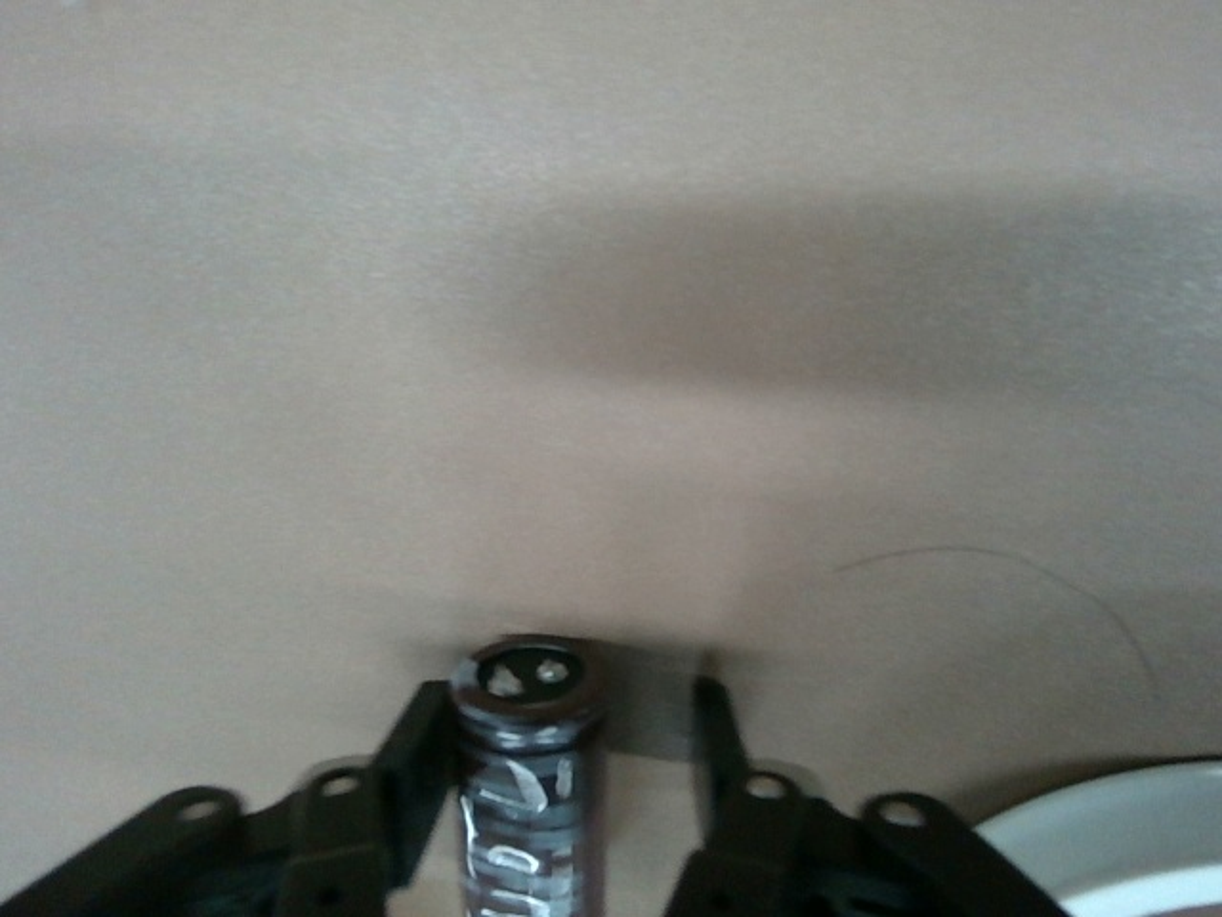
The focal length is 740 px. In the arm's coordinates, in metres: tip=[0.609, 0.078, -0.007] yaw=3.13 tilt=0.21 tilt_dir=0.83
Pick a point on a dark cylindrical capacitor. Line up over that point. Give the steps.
Dark cylindrical capacitor: at (527, 692)
Where the gripper would land: (570, 746)
Error right in the picture: about -0.003 m
Error up in the picture: about 0.025 m
Picture right, in the arm's axes = (cos(yaw), sin(yaw)) = (cos(3.13), sin(3.13)) = (-1.000, 0.012)
Picture up, in the arm's axes = (-sin(yaw), cos(yaw)) = (-0.012, -1.000)
Move = error right * picture right + error up * picture up = -0.003 * (-1.000, 0.012) + 0.025 * (-0.012, -1.000) = (0.003, -0.025) m
Target = tip + move = (0.609, 0.078) + (0.003, -0.025) = (0.612, 0.053) m
Distance to move = sqrt(0.003^2 + (-0.025)^2) = 0.025 m
Lined up already (within 0.02 m)? 0.025 >= 0.02, so no
